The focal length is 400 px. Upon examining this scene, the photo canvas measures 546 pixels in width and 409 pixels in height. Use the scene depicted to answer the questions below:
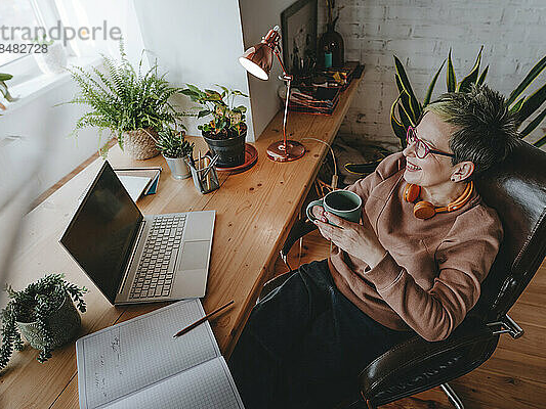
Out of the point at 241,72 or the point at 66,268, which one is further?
the point at 241,72

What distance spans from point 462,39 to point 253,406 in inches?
86.3

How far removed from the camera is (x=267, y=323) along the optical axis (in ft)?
4.03

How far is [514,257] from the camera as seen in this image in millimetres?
1027

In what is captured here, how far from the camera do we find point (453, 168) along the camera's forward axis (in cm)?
109

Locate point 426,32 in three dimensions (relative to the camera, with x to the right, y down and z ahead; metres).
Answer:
(0.88, -0.99, 2.27)

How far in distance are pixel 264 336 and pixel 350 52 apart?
6.39ft

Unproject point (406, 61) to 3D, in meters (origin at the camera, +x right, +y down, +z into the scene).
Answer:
(0.81, -0.87, 2.40)

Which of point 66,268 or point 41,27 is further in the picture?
point 41,27

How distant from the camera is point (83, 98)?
1686 mm

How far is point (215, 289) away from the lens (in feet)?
3.62

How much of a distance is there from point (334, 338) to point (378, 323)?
5.6 inches

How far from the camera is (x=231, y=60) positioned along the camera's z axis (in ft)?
5.56

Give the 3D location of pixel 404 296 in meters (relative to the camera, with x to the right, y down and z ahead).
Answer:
(0.33, 0.23, 1.01)

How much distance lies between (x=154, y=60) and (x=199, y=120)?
331 millimetres

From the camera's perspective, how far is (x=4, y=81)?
2089 mm

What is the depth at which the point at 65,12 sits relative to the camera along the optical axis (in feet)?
7.70

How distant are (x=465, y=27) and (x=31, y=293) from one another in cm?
238

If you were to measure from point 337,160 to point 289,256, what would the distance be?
68 centimetres

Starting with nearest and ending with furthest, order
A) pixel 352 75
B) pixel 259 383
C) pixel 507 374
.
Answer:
pixel 259 383 → pixel 507 374 → pixel 352 75

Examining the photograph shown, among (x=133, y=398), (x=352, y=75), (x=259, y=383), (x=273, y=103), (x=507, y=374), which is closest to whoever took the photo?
(x=133, y=398)

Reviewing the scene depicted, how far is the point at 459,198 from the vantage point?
1.11 m

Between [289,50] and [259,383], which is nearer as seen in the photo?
[259,383]
